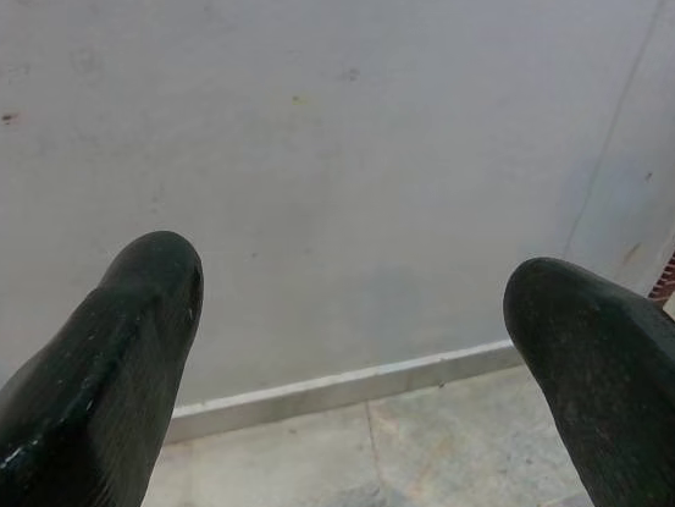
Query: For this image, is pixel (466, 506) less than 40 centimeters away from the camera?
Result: no
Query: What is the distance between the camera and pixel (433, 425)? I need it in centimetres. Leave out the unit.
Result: 102.5
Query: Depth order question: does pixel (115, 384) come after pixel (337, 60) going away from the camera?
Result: no
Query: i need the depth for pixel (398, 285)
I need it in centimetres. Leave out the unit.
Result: 90.0
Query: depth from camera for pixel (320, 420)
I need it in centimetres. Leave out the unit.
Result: 101.3
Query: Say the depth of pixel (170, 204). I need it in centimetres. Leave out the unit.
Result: 67.0
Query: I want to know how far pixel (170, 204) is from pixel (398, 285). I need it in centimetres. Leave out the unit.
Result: 42.6
